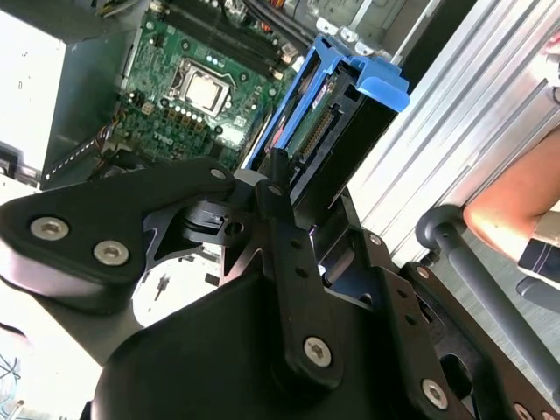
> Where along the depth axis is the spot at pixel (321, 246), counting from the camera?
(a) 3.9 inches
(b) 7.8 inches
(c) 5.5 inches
c
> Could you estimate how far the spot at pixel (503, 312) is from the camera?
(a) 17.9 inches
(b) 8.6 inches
a
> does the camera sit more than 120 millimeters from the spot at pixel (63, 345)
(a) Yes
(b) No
b
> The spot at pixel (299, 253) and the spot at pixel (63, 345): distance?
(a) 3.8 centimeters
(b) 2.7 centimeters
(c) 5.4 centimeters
c
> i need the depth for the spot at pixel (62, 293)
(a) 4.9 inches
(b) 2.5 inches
b
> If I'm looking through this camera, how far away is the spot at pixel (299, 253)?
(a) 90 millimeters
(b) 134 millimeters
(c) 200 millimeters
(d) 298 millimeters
a
